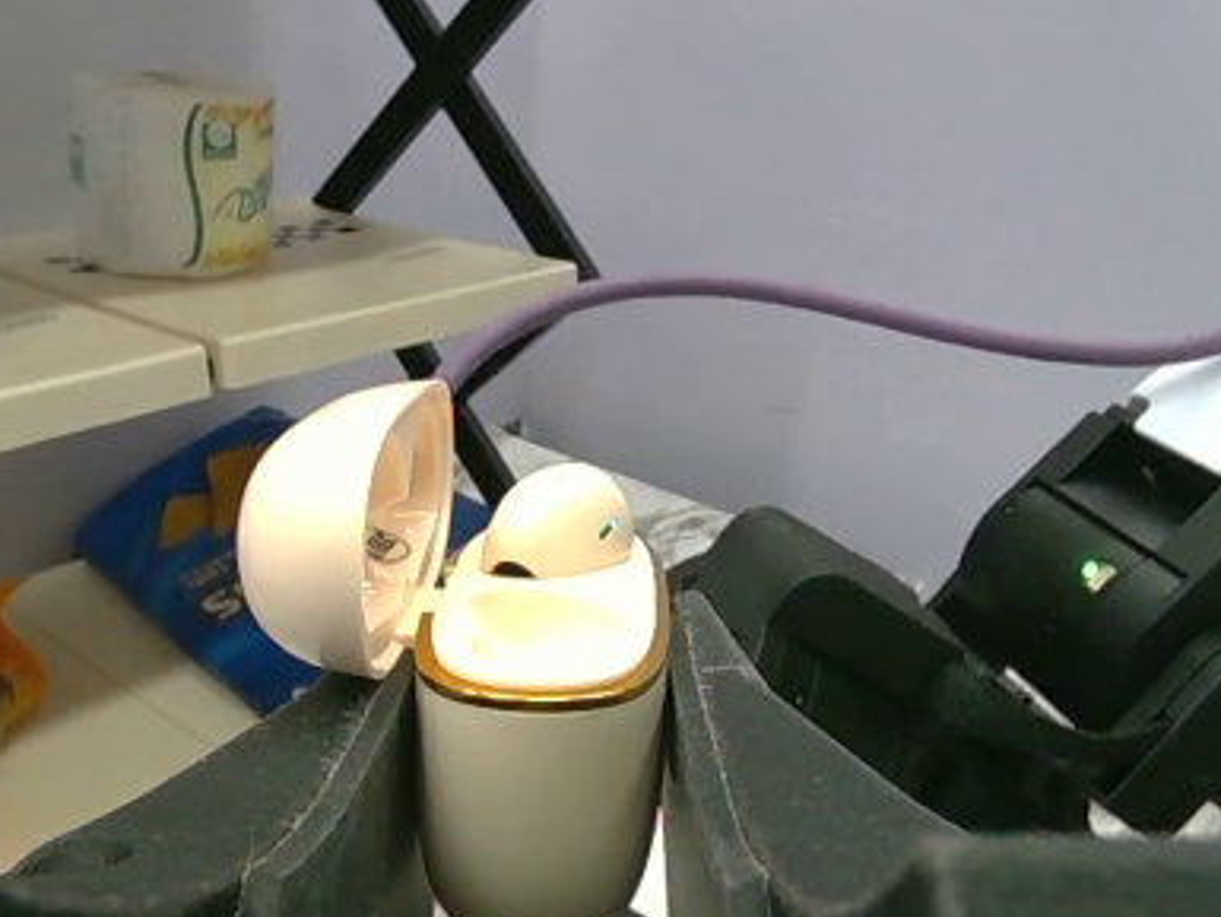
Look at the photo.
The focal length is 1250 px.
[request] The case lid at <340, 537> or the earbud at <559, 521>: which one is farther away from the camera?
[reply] I'd go with the earbud.
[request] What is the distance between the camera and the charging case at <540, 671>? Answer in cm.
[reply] 10.4 cm or so.
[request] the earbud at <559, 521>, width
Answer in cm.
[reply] 1.4 cm
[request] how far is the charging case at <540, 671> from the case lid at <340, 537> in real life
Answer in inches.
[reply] About 0.8 in.
